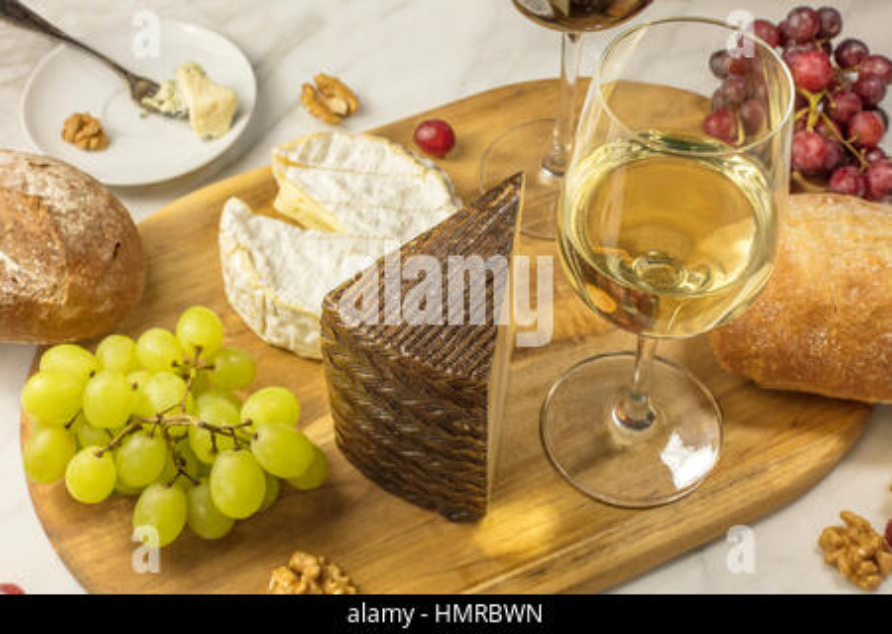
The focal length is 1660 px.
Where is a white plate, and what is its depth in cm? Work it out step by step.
Pixel: (123, 115)
Opposite edges: (22, 119), (256, 88)
Span in the image = √((256 - 22)² + (119 - 88)²) = 236 px
Actual span ≈ 12.0 cm
Depth = focal length × actual span / span in the image = 1660 × 12.0 / 236 = 84.4 cm
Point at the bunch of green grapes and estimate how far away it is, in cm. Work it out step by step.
Pixel: (165, 428)
Opposite edges: (22, 397), (324, 464)
Span in the image = √((324 - 22)² + (464 - 397)²) = 309 px
Actual span ≈ 12.6 cm
Depth = focal length × actual span / span in the image = 1660 × 12.6 / 309 = 67.7 cm
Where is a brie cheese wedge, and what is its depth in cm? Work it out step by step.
Pixel: (359, 187)
Opposite edges: (274, 171), (458, 205)
Span in the image = √((458 - 274)² + (205 - 171)²) = 187 px
Actual span ≈ 8.7 cm
Depth = focal length × actual span / span in the image = 1660 × 8.7 / 187 = 77.2 cm
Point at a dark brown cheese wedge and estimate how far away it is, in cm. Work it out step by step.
Pixel: (429, 361)
Opposite edges: (401, 496), (460, 211)
Span in the image = √((460 - 401)² + (496 - 211)²) = 291 px
Actual span ≈ 11.3 cm
Depth = focal length × actual span / span in the image = 1660 × 11.3 / 291 = 64.5 cm
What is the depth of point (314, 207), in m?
0.768
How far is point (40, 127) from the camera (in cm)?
83.4
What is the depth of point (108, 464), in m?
0.671
